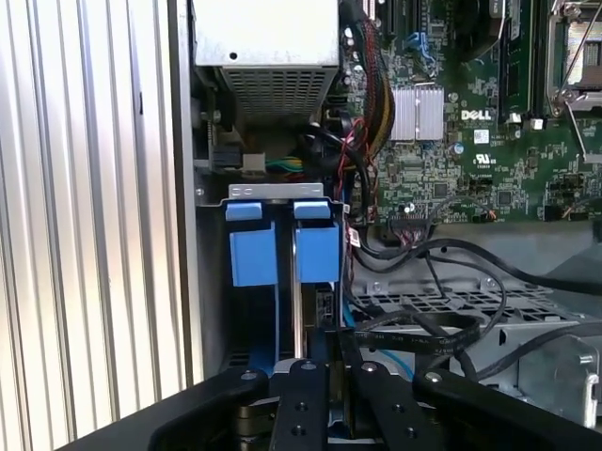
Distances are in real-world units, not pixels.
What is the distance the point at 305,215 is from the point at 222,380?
0.296 ft

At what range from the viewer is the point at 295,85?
0.188 metres

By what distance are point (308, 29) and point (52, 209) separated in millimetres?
274

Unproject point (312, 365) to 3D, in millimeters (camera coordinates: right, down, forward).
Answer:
(4, 38, 106)

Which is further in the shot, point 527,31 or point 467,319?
point 527,31

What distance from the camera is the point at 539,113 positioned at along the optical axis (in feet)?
1.001

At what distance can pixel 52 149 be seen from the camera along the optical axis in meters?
0.311

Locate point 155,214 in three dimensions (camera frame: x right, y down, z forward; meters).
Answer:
(-0.126, -0.014, 0.323)

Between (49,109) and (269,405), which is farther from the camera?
(49,109)

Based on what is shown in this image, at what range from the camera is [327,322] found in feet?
0.591

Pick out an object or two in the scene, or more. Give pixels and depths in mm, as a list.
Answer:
- disk [317, 256]: 171 mm
- motherboard [471, 142]: 317 mm

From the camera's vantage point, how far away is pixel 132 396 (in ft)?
1.088

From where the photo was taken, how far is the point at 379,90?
0.237m

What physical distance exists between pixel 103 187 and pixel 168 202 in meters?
0.056

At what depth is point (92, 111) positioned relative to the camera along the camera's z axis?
1.024ft

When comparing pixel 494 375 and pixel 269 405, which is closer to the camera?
pixel 269 405

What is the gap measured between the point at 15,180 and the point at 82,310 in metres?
0.123

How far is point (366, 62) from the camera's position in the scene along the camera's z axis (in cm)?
23.6
